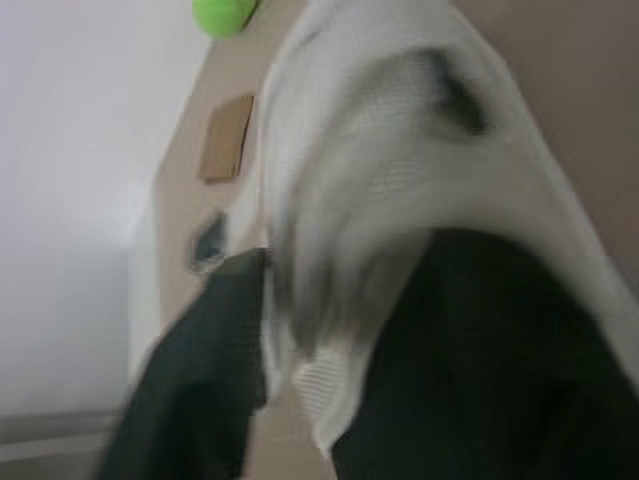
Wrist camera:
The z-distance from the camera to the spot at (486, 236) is 8 cm.
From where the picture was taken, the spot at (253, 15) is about 32 cm away.
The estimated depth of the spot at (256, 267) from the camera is 8 cm.
